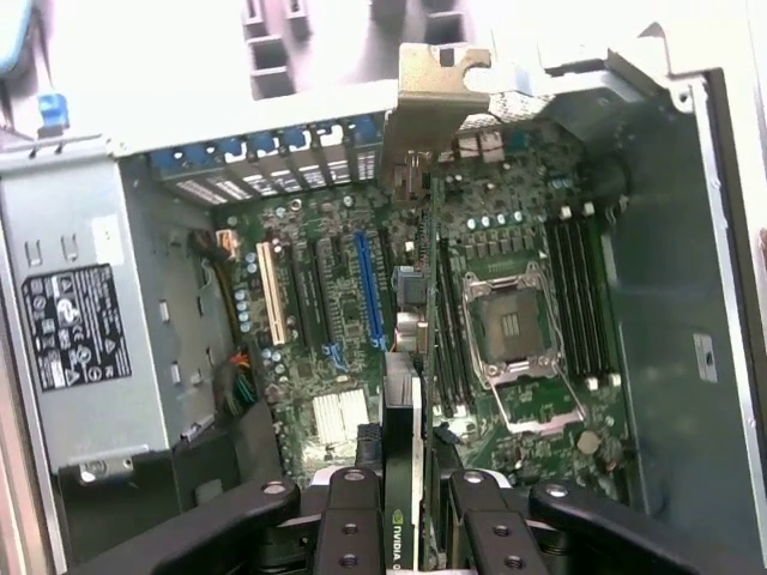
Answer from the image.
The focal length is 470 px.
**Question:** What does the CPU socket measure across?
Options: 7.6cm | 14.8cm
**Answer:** 7.6cm

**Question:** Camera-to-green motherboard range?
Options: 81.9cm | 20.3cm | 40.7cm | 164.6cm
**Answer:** 40.7cm

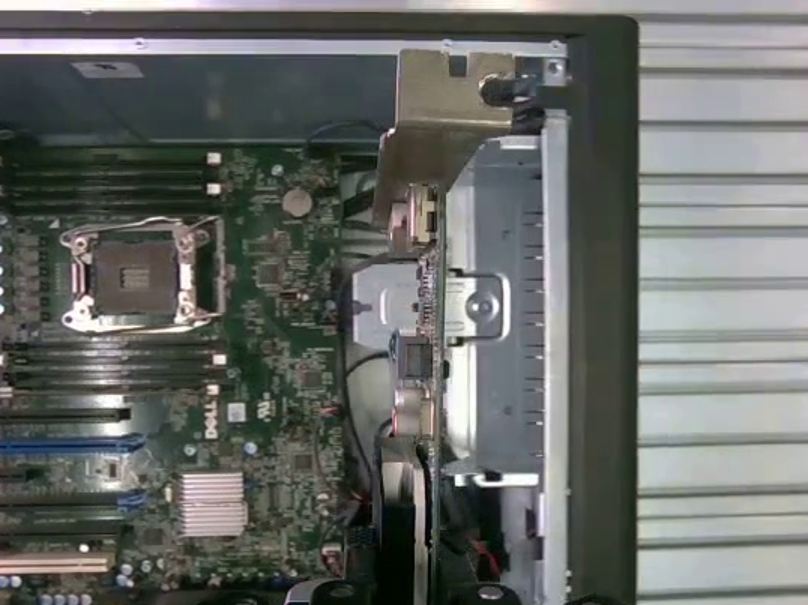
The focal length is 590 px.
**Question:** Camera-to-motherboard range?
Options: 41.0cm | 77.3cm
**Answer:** 41.0cm

